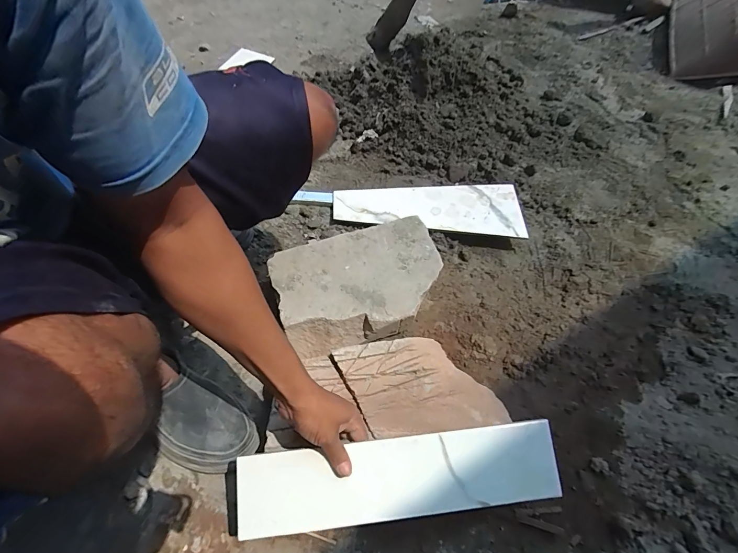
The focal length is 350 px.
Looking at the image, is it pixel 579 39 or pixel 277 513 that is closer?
pixel 277 513

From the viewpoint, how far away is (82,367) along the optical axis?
0.180 m

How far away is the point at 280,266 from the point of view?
60.6 centimetres

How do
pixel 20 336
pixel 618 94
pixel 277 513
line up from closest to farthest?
pixel 20 336, pixel 277 513, pixel 618 94

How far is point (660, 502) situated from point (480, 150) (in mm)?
737

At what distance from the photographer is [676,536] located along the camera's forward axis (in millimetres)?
473

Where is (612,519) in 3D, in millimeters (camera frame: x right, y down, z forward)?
(349, 350, 499)

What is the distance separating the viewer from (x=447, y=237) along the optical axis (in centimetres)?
72.7

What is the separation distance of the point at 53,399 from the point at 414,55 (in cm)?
95.2

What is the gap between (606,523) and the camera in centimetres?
49.9

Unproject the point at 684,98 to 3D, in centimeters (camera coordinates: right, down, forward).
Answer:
(91.4, -51.8, 100.7)

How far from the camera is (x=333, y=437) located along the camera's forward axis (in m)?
0.404

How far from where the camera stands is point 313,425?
0.394 metres

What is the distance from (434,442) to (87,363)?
1.260 ft

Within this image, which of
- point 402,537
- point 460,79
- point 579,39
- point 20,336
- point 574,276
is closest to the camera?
point 20,336

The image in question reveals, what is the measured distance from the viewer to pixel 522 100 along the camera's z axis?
1001 mm

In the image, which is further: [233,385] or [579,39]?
[579,39]

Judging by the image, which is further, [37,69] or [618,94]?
[618,94]

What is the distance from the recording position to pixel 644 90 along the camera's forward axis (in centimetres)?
104.5

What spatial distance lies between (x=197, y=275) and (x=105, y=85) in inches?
6.83

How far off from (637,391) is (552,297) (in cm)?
20.7

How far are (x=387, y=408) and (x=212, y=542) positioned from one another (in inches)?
11.28

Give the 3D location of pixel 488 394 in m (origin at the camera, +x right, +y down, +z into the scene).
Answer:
(0.182, 0.180, 0.529)
